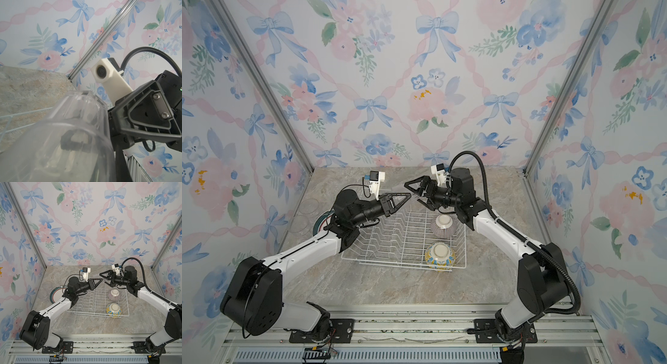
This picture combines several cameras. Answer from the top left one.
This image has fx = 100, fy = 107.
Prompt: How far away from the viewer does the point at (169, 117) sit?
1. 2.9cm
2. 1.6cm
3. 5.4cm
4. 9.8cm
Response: 4

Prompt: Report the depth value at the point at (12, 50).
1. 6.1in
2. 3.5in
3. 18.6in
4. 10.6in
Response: 3

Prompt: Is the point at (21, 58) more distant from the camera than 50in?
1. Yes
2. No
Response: 2

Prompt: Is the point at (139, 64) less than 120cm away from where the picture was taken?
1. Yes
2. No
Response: 1

